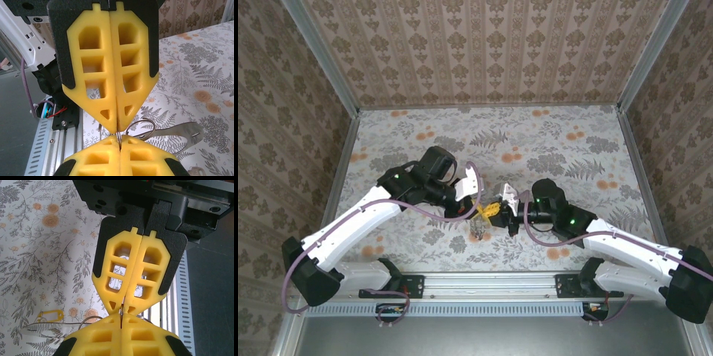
(1) For point column 31, row 116 and point column 85, row 145, which is farther from the camera?
Solution: point column 31, row 116
(2) I'd like the distance from the camera to point column 30, row 63. Use cm. Number only.
Solution: 31.7
(3) Depth-wise, which is further back, point column 54, row 73 or point column 68, row 87?
Solution: point column 54, row 73
(4) Depth check: is point column 187, row 165 in front of point column 172, row 117 from the camera's point of view? Yes or no?
Solution: Yes.
